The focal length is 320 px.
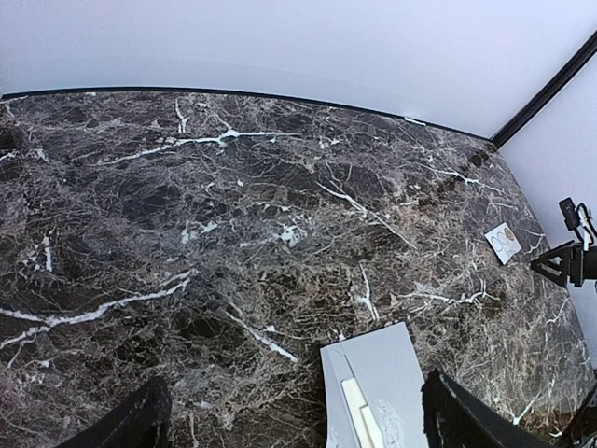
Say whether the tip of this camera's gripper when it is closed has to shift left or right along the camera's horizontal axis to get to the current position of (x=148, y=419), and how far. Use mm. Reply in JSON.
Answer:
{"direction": "left", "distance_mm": 44}

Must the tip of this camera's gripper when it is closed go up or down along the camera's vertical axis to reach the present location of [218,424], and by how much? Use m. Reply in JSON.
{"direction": "down", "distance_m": 0.121}

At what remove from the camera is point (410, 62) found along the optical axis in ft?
1.669

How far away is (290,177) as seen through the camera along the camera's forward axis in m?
0.412

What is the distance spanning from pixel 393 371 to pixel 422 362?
0.160 ft

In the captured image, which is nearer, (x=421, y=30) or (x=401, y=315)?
(x=401, y=315)

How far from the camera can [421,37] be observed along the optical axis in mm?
462

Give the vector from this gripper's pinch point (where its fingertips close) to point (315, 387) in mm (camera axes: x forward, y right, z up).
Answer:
(196, 22, -106)

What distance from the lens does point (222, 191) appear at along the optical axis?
1.193ft

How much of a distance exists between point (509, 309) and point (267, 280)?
42.7 centimetres

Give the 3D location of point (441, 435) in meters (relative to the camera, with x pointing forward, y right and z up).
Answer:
(0.076, 0.046, -0.064)

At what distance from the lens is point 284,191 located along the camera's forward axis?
1.299ft

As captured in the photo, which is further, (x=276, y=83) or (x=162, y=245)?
(x=276, y=83)

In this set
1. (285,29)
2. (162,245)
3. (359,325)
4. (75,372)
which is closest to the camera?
(75,372)

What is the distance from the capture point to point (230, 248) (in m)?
0.332

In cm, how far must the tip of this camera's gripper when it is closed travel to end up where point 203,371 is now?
20.2

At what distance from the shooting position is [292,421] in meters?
0.263

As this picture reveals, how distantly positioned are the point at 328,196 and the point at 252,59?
241 millimetres

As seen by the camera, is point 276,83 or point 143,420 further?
point 276,83

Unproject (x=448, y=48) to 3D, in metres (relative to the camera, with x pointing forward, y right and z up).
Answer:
(0.489, 0.297, 0.333)

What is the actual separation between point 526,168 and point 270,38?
79.0 centimetres

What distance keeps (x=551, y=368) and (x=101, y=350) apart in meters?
0.705

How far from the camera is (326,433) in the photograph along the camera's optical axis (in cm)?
26.6

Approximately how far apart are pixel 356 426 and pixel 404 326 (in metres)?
0.134

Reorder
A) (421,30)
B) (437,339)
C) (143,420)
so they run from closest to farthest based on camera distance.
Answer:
(143,420) < (437,339) < (421,30)

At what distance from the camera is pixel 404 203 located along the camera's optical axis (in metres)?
0.469

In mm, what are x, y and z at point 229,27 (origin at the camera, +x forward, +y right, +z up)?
(383, -84, 276)
